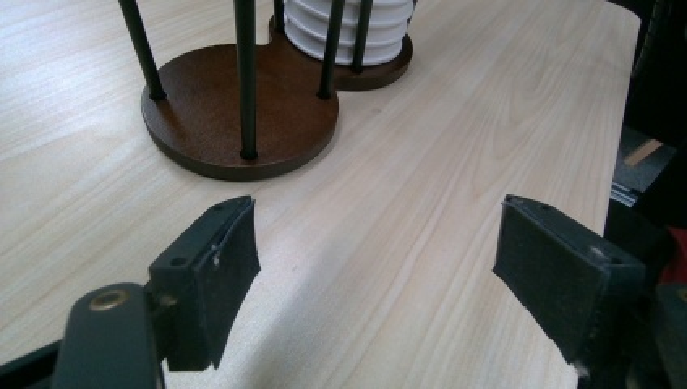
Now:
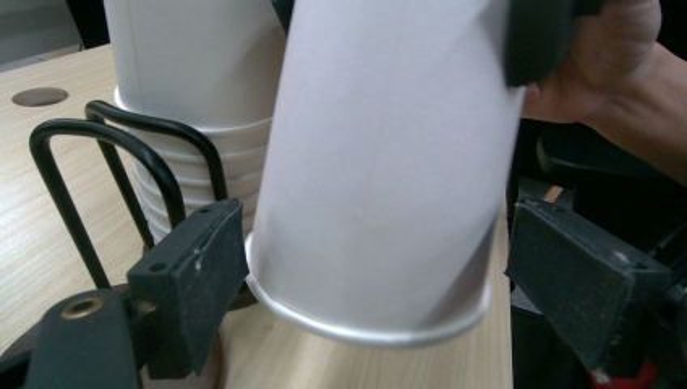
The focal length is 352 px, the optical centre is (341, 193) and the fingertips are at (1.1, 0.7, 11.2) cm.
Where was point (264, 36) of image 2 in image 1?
out of view
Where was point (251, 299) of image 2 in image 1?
[369, 85]
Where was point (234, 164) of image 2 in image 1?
out of view
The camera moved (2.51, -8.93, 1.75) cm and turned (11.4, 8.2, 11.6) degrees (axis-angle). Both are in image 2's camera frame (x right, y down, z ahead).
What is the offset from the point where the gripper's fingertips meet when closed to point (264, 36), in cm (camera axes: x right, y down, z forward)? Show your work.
Match in image 1: out of view, so can't triangulate
Depth by eye ≈ 14.4 cm
Right of the camera = (x - centre x) · depth / focal length = (264 - 341) · 14.4 / 352 = -3.1 cm
Down from the camera = (y - centre y) · depth / focal length = (36 - 193) · 14.4 / 352 = -6.4 cm
From the fingertips = (right, down, depth) - fingertips = (-3.1, -6.4, 14.4) - (1.1, 0.7, 11.2) = (-4.2, -7.1, 3.2) cm
Would closing now pinch that exact spot? no
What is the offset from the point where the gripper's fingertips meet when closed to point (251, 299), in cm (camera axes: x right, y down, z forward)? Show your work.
Match in image 1: (369, 85)
Lens distortion: small
Corrected for the turn = (369, 85) rotated by (-11.4, -8.2, -11.6) degrees = (304, 159)
Parallax in y = 159 - 299 = -140 px
Pixels from centre = 159 - 193 = -34 px
Depth = (focal length · move down - pixels from centre · move ahead) / parallax = (352 · (-8.93) - (-34) · 1.75) / (-140) = (-3143.36 - (-59.5)) / (-140) = -3083.86 / (-140) = 22.0 cm
Right of the camera = (x - centre x) · depth / focal length = (251 - 341) · 22.0 / 352 = -5.6 cm
Down from the camera = (y - centre y) · depth / focal length = (299 - 193) · 22.0 / 352 = 6.6 cm
From the fingertips = (right, down, depth) - fingertips = (-5.6, 6.6, 22.0) - (1.1, 0.7, 11.2) = (-6.7, 5.9, 10.8) cm
Would closing now pinch that exact spot? no
